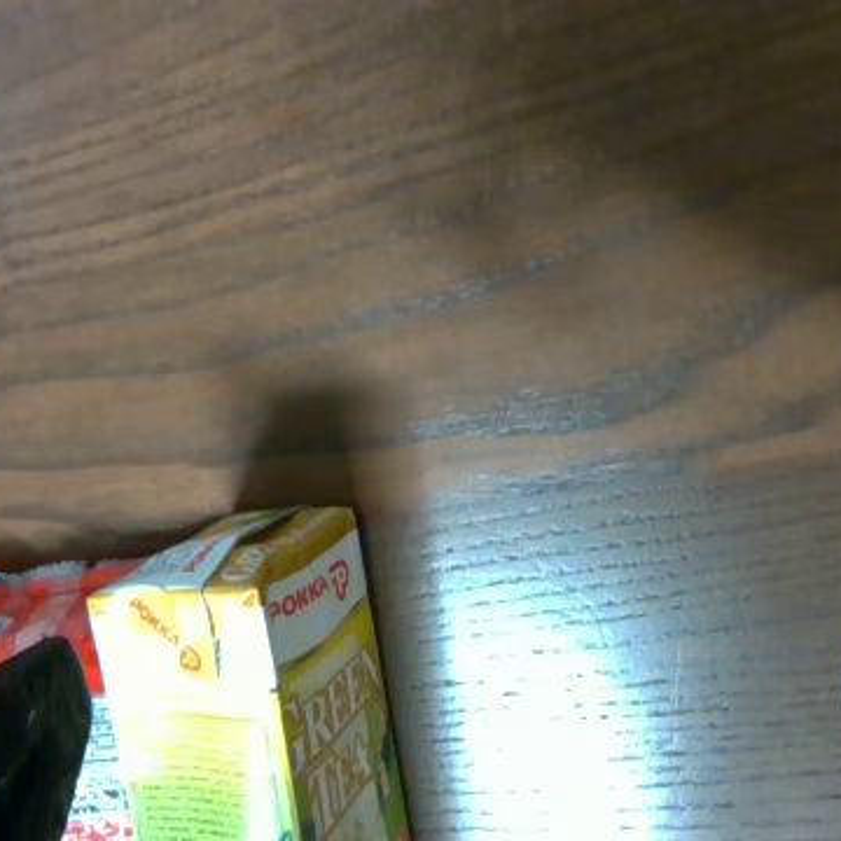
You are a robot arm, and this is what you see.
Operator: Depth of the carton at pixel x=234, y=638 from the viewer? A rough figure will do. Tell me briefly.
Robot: It's roughly 0.14 metres from the lens.
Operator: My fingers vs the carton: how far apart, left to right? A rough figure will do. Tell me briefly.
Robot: It comes to 0.04 metres to the left.
